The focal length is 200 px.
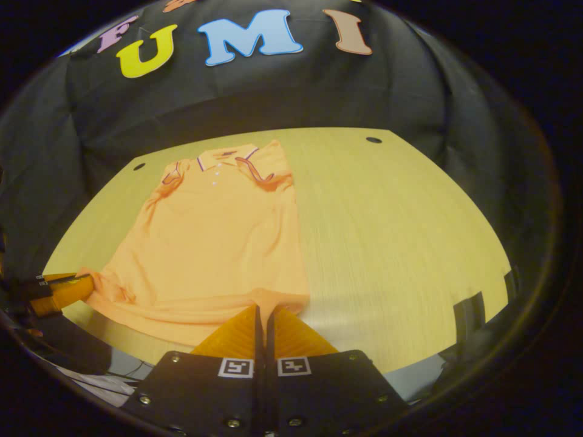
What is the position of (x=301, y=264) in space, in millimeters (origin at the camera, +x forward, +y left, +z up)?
(233, -13, -64)

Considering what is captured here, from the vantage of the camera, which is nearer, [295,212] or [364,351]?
[364,351]

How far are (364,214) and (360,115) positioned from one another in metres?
0.55

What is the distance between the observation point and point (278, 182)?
0.35 metres

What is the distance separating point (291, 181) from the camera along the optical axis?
0.35 m

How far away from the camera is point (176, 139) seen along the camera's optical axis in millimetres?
628

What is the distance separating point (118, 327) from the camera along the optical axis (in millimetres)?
140

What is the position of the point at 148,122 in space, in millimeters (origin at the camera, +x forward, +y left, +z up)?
(548, 570, 468)

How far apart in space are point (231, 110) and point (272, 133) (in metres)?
0.19

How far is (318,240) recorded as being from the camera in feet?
0.85

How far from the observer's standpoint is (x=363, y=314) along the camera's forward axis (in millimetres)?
180

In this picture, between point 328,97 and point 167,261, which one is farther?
point 328,97

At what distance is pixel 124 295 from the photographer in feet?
0.58

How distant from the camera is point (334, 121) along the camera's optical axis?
0.63m

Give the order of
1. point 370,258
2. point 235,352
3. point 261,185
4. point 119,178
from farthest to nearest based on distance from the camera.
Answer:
point 119,178, point 261,185, point 370,258, point 235,352

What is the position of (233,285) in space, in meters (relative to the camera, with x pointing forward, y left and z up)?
(0.212, 0.067, -0.091)

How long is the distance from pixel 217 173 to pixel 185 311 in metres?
0.34

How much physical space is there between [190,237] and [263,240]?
117mm

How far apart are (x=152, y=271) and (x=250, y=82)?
69.5 cm

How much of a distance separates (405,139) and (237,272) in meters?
0.84

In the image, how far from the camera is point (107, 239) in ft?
0.87

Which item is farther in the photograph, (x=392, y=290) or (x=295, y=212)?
(x=295, y=212)

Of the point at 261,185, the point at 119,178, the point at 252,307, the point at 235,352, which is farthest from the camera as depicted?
the point at 119,178
